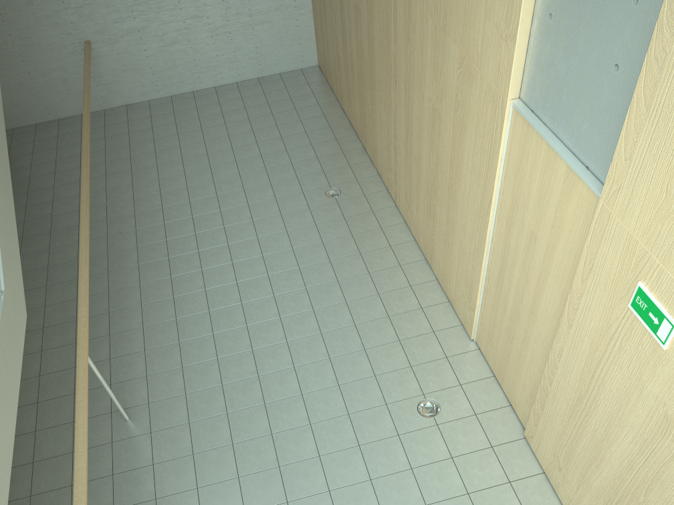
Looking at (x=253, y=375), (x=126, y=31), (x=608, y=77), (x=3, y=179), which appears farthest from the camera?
(x=126, y=31)

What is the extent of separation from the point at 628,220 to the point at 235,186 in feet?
17.1

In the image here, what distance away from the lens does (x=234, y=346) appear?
5190 mm

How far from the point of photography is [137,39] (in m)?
8.76

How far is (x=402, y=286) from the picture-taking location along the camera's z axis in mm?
5619

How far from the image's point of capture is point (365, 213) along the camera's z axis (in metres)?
6.60

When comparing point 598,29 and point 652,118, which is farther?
point 598,29

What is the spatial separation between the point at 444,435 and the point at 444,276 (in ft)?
5.45

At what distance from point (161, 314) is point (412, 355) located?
2.48 m

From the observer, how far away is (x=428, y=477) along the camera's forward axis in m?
3.95

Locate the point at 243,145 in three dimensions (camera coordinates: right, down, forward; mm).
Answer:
(-1200, -1298, 7979)

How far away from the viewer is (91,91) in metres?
8.95

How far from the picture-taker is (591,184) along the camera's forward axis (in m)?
3.02

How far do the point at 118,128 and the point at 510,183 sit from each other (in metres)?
6.37

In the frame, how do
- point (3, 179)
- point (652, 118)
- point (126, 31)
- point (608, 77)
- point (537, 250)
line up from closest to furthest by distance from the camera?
point (652, 118), point (608, 77), point (537, 250), point (3, 179), point (126, 31)

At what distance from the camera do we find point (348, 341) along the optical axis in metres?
5.12

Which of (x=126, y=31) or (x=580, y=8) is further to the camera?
(x=126, y=31)

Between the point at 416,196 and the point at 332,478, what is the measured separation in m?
2.96

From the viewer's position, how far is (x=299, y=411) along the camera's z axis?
4.54 m

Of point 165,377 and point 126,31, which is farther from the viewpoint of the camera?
point 126,31

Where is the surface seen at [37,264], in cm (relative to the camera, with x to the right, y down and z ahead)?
(-325, 14, 641)

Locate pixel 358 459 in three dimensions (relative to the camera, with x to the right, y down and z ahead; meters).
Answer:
(0.16, 1.54, 4.12)

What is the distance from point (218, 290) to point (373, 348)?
1.76 metres
